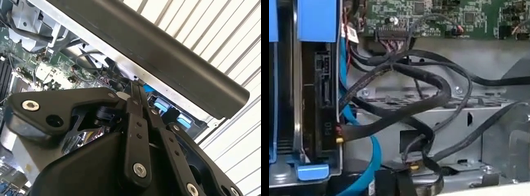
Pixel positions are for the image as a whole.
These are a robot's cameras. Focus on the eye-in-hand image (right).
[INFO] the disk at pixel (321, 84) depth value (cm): 18
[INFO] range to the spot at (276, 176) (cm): 18
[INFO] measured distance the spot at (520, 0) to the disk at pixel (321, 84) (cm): 29
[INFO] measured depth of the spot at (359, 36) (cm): 32
